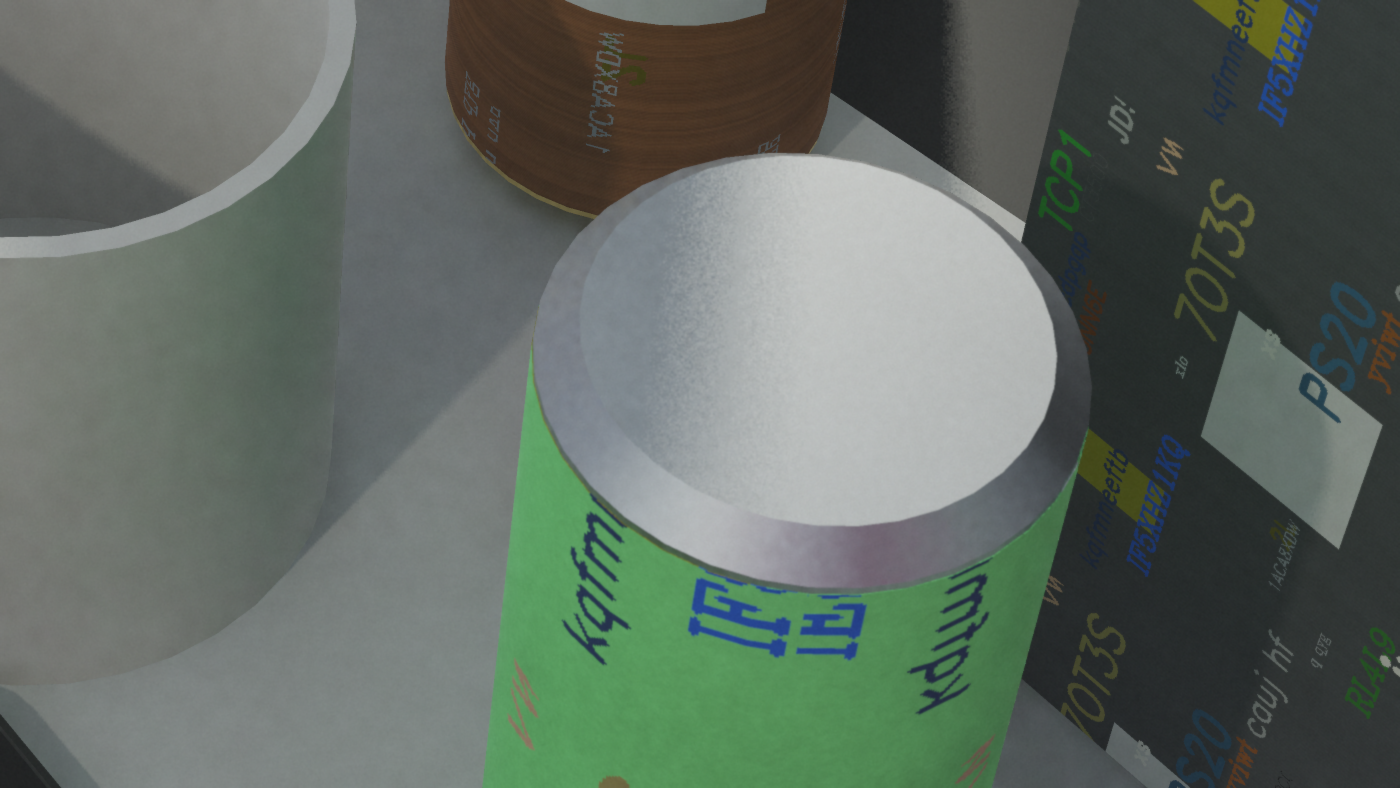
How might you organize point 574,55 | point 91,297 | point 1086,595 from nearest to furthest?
point 91,297, point 1086,595, point 574,55

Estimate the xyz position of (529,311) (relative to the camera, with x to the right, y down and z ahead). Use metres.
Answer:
(-0.023, -0.011, 0.586)

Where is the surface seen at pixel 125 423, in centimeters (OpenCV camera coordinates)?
(-6.6, 0.3, 50.5)

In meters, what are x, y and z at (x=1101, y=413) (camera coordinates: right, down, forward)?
(0.047, 0.002, 0.513)

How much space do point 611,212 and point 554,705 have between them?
49 millimetres

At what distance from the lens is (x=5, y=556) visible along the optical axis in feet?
1.706

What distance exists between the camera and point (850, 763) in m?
0.422

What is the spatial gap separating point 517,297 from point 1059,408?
0.186 m

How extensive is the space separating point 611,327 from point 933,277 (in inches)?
1.25

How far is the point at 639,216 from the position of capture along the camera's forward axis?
0.420 meters

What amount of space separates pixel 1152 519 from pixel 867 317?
0.111 metres

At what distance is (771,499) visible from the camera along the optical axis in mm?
400

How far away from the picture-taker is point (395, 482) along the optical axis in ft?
1.857

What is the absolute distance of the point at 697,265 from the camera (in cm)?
41.6

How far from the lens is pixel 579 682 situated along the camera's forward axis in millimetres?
425

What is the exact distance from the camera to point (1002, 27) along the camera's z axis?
63.0cm

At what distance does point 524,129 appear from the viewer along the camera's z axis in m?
0.585

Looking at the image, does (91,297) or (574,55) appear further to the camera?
(574,55)

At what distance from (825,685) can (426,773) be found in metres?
0.137

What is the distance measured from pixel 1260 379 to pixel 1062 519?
0.247 feet

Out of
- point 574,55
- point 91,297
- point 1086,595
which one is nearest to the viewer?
point 91,297

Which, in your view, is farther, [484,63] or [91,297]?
[484,63]
